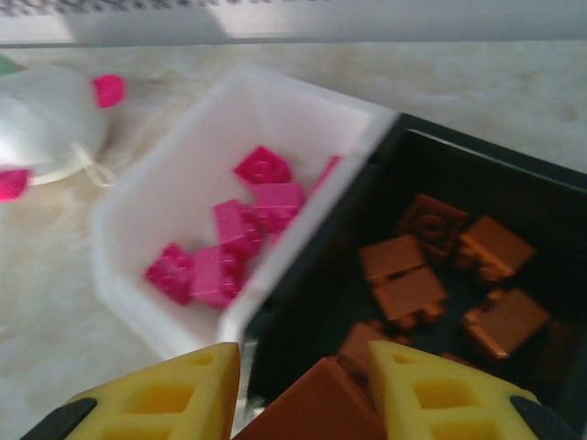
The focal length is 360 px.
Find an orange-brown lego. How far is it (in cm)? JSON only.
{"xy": [435, 222], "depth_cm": 21.7}
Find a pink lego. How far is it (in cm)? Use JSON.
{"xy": [261, 167], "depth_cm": 27.0}
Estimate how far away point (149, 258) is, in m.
0.25
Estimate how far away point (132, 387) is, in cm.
6.7
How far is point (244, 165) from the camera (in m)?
0.27
